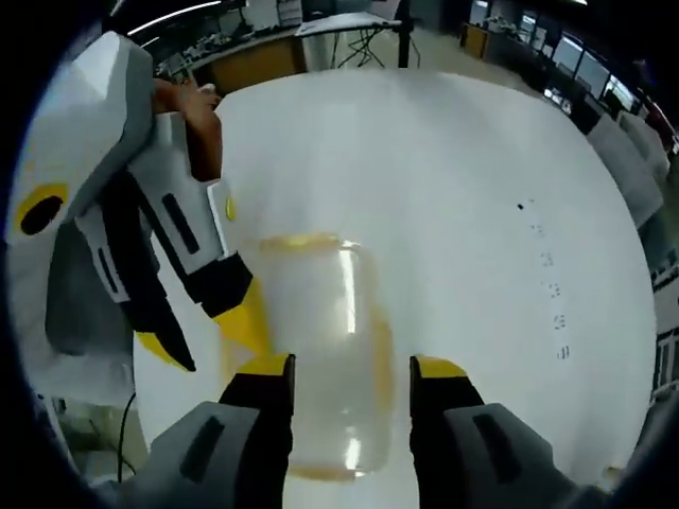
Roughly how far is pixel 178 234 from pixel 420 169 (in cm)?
28.2

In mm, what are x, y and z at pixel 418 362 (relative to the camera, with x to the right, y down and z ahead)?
(33, 50, 95)

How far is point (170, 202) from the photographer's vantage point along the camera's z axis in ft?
0.207

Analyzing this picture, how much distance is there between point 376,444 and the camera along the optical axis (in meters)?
0.157

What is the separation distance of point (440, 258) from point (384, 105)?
310 mm

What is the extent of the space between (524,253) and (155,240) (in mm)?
530

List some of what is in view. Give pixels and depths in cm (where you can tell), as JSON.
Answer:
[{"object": "wide white table", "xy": [446, 180], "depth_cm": 26.3}, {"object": "clear container", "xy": [318, 350]}]

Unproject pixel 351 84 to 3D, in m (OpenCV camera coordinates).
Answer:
(0.007, -0.389, 0.392)

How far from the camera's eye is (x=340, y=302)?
0.214 metres

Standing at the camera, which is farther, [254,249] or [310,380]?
[254,249]

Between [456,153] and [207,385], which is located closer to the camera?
[207,385]

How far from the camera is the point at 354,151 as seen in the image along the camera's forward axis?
0.292 m

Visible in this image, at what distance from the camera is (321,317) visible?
8.23 inches

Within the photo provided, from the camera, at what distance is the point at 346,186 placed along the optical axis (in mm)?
267

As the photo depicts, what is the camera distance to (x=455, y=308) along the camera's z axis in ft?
0.662

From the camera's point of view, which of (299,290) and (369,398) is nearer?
(369,398)

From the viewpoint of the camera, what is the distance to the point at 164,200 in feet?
0.203

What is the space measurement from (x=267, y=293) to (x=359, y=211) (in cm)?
13.4
